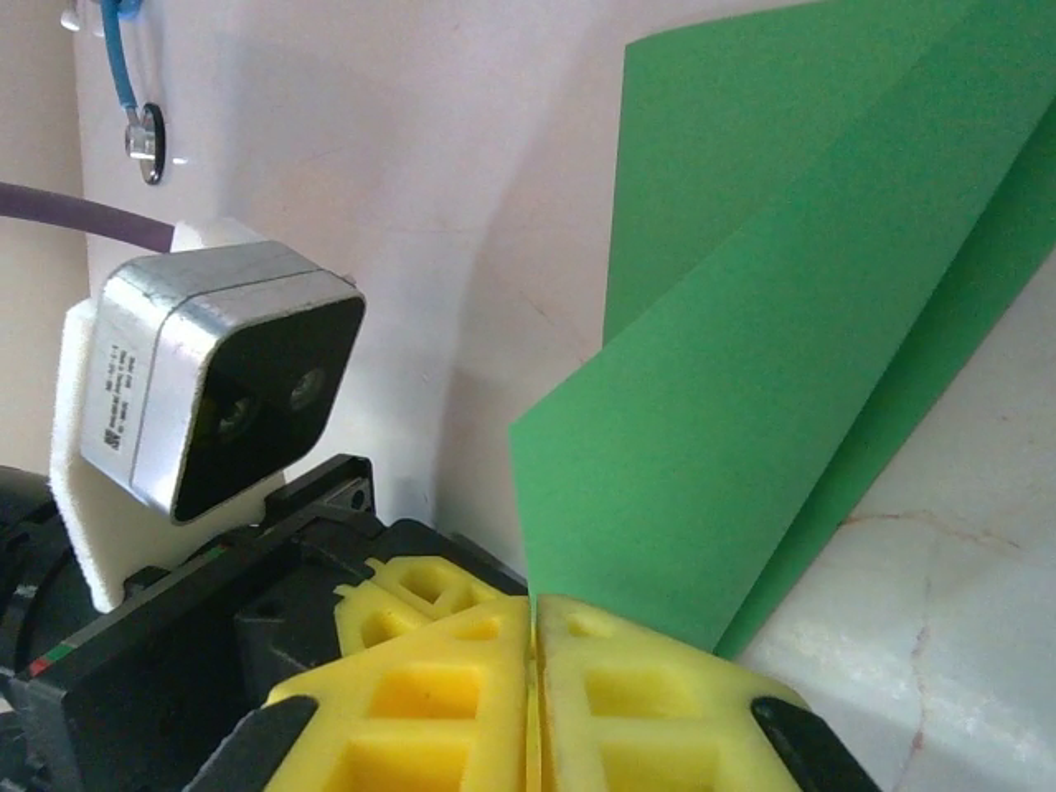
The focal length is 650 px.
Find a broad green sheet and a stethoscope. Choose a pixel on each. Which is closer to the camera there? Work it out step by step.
Broad green sheet: at (827, 235), depth ≈ 9.4 cm
Stethoscope: at (144, 132), depth ≈ 37.0 cm
Compare the depths: 9.4 < 37.0
Closer: broad green sheet
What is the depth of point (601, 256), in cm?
13.8
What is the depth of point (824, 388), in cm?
9.7
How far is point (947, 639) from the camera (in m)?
0.095
